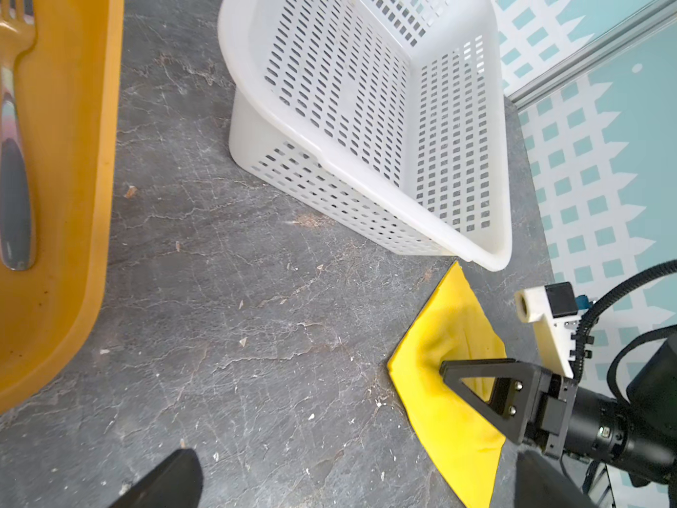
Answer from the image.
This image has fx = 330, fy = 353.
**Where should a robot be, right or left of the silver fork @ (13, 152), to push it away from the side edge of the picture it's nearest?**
left

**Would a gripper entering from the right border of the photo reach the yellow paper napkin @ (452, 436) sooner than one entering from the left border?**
yes

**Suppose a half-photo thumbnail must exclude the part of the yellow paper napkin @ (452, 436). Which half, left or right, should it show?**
left

